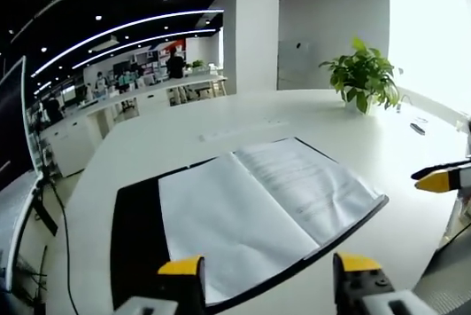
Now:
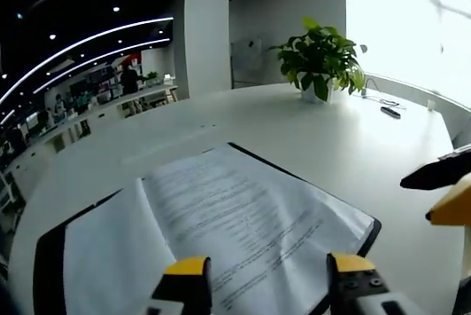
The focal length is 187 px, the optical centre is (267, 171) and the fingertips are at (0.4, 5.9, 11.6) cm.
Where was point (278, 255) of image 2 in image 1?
[332, 201]
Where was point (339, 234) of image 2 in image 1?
[363, 196]
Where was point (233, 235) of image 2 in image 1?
[306, 189]
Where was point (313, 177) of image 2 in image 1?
[351, 166]
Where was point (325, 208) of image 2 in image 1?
[357, 182]
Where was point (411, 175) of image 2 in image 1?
[417, 172]
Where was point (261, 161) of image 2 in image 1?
[318, 151]
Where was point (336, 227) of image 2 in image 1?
[362, 192]
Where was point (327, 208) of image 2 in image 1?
[358, 182]
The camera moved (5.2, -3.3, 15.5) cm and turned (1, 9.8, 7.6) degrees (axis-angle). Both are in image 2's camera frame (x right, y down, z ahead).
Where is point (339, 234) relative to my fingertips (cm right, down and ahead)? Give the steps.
Match in image 1: (363, 196)
Lens distortion: too large to triangulate
Depth ~ 17.0 cm
Right of the camera ~ 7.2 cm
Down from the camera ~ 6.3 cm
From the fingertips = (right, down, depth) - fingertips = (7.2, 6.3, 17.0) - (0.4, 5.9, 11.6) = (6.8, 0.4, 5.4) cm
Between the fingers? no
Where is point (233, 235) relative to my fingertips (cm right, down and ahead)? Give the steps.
Match in image 1: (306, 189)
Lens distortion: too large to triangulate
Depth ~ 17.9 cm
Right of the camera ~ -3.5 cm
Down from the camera ~ 6.4 cm
From the fingertips = (right, down, depth) - fingertips = (-3.5, 6.4, 17.9) - (0.4, 5.9, 11.6) = (-3.9, 0.5, 6.3) cm
Between the fingers? no
